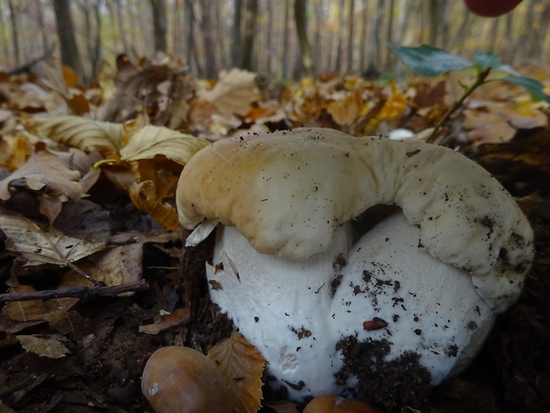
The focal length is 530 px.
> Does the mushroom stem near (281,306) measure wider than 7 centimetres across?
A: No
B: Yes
A: No
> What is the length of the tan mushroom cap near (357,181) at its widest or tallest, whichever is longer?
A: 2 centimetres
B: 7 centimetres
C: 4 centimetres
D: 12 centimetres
D: 12 centimetres
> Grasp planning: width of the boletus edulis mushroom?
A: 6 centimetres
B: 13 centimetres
B: 13 centimetres
